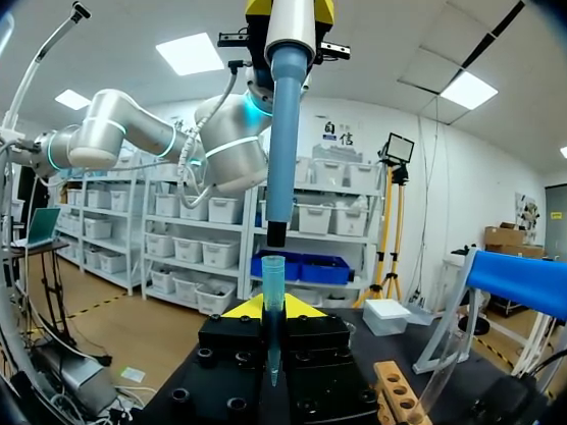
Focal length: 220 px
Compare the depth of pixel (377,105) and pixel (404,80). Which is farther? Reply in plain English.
Between pixel (404,80) and pixel (377,105), the one that lies farther from the camera is pixel (377,105).
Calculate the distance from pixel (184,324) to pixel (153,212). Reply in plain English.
A straight line from pixel (184,324) to pixel (153,212) would be 4.5 feet long.
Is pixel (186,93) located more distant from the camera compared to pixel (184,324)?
Yes.
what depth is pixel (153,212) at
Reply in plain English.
The depth of pixel (153,212) is 7.4 feet.
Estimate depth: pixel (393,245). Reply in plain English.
In this image, the depth of pixel (393,245) is roughly 7.3 feet.
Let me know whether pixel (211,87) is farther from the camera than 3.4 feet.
Yes.
